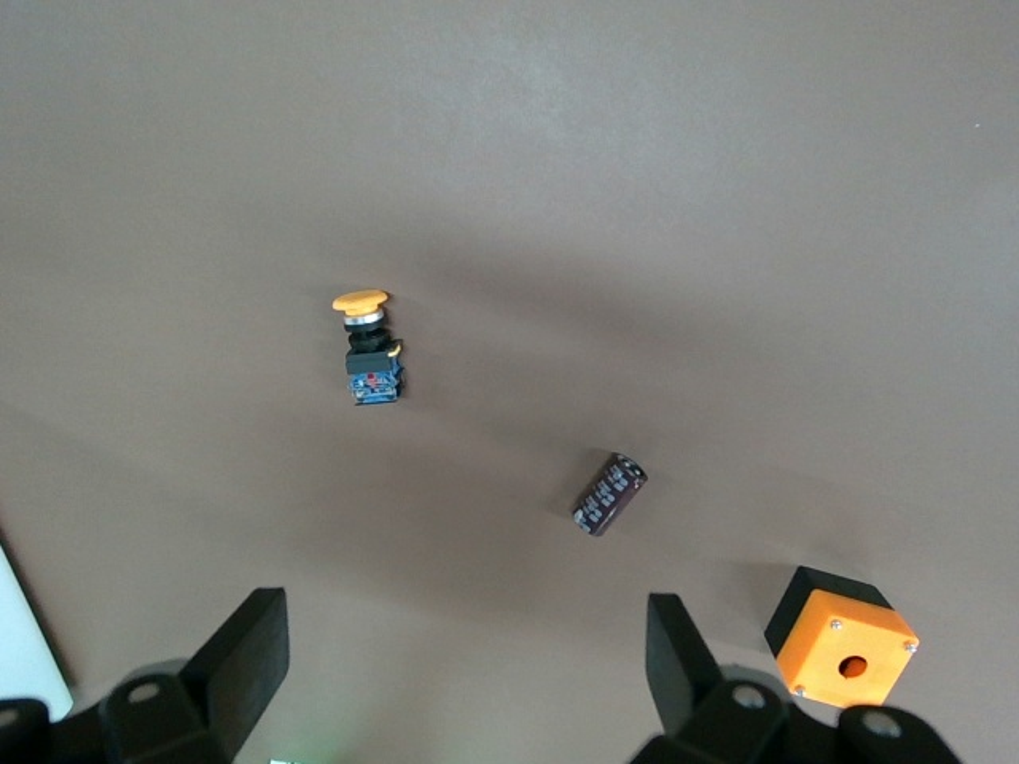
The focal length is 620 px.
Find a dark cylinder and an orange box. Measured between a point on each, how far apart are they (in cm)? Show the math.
Dark cylinder: at (609, 494), depth: about 47.2 cm
Orange box: at (841, 647), depth: about 45.8 cm
Difference across the image: about 20.6 cm
Depth difference = 47.2 - 45.8 = 1.4 cm
Distance = sqrt(difference across the image^2 + depth difference^2) = sqrt(20.6^2 + 1.4^2) = 20.6 cm
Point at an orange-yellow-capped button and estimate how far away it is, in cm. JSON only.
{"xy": [368, 350], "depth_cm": 44.6}
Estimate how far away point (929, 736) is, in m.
0.093
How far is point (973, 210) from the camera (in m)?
0.415
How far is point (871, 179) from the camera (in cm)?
41.3
